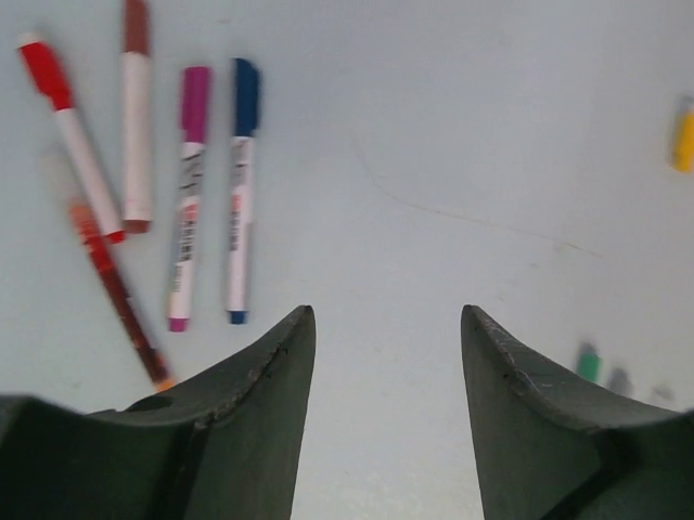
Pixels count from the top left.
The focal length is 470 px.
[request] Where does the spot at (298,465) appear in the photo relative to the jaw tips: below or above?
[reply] Below.
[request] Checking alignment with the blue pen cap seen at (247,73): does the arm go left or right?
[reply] Left.
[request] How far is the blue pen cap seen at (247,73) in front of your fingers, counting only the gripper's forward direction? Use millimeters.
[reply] 153 millimeters.
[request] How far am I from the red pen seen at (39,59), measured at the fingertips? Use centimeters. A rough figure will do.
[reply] 23 centimeters.
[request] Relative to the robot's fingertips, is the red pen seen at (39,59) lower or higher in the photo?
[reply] Higher.
